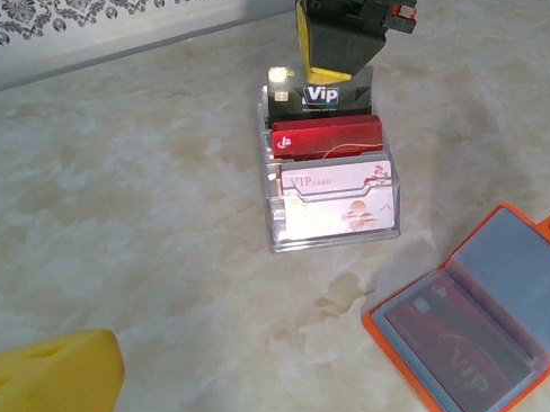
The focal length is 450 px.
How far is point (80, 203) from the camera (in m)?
0.382
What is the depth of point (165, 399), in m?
0.272
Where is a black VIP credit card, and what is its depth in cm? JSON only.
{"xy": [296, 99], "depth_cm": 37.3}
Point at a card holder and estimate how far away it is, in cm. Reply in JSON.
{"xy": [327, 202], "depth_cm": 34.6}
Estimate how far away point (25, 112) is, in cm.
46.8
